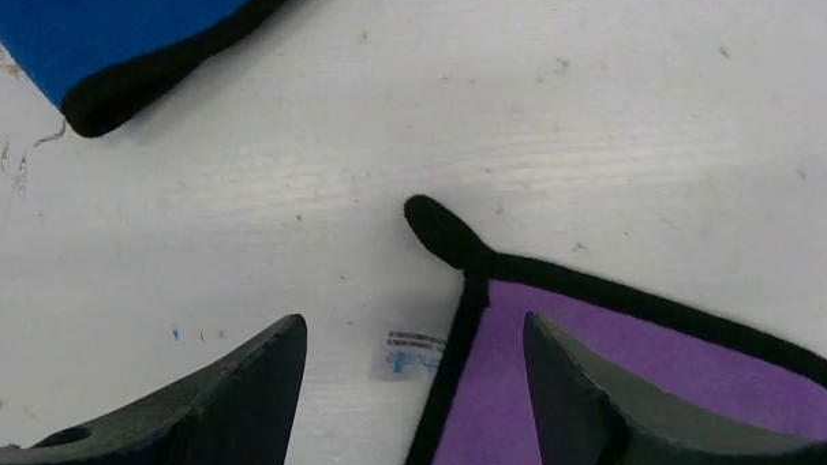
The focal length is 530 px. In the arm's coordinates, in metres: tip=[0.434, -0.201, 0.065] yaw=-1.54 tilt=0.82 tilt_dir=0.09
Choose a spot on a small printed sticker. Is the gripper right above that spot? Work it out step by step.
Small printed sticker: at (404, 356)
Spot straight below the gripper: (430, 296)
Gap right in the image ~ -0.010 m
Gap up in the image ~ -0.024 m
Image right, in the arm's axes = (cos(yaw), sin(yaw)) = (cos(-1.54), sin(-1.54)) = (0.031, -1.000)
Image up, in the arm's axes = (-sin(yaw), cos(yaw)) = (1.000, 0.031)
Move = gap right * image right + gap up * image up = -0.010 * (0.031, -1.000) + (-0.024) * (1.000, 0.031) = (-0.024, 0.009) m
Goal = tip + move = (0.434, -0.201) + (-0.024, 0.009) = (0.410, -0.192) m
Distance to move = sqrt((-0.024)**2 + 0.009**2) = 0.026 m
Lined up (within 0.02 m)? 0.026 >= 0.02, so no
